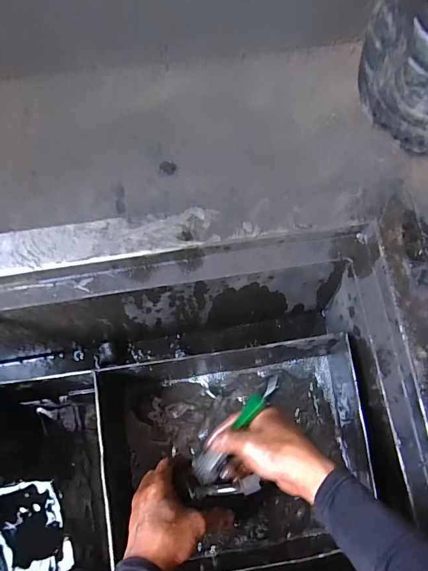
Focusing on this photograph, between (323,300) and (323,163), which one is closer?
(323,163)

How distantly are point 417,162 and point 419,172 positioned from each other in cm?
1.2

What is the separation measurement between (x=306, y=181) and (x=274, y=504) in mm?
433

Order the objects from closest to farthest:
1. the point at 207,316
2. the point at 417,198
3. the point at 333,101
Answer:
1. the point at 417,198
2. the point at 333,101
3. the point at 207,316

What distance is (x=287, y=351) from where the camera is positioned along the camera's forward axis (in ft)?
2.087

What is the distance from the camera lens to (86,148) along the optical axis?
0.554 meters

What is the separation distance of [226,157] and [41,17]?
243mm

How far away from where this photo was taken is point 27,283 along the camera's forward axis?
52.3cm

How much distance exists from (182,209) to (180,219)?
1.3cm

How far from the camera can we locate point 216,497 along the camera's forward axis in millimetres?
429

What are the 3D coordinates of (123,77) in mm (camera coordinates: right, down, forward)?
(-101, -234, 591)

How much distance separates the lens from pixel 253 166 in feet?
1.753

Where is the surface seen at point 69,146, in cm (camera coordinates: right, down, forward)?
(-16.0, -14.7, 55.7)

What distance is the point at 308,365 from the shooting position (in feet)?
2.049

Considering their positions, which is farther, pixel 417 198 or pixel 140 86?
pixel 140 86

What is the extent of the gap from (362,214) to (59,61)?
395mm

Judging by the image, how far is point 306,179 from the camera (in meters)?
0.528

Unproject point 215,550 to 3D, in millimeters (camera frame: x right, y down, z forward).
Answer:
(2, 373, 523)

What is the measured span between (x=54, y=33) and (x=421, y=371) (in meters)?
0.556

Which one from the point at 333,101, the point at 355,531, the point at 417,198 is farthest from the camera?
the point at 333,101

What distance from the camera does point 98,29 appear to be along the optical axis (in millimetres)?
585

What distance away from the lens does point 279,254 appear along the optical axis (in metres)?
0.520

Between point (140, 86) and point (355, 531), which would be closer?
point (355, 531)
